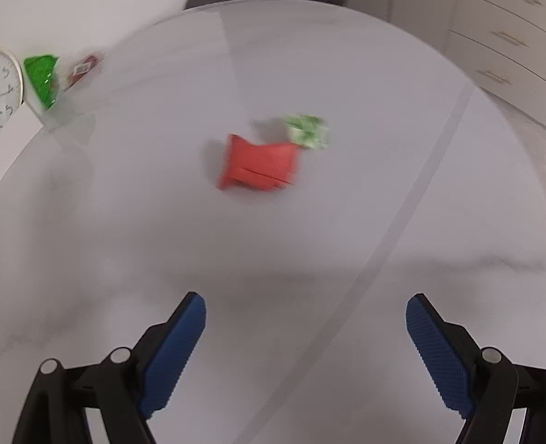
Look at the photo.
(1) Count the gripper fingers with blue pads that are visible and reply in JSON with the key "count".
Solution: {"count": 2}
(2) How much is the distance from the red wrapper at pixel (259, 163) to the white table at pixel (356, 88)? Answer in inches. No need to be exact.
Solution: 7
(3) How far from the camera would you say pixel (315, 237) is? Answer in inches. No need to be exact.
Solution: 9
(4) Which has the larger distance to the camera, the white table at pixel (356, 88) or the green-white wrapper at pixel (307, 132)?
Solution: white table
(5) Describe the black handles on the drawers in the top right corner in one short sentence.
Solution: The drawer handles there are not black but a gold or brass-like colour.
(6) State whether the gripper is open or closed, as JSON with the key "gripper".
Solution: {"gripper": "open"}
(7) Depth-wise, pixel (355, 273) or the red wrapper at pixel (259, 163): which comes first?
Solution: pixel (355, 273)
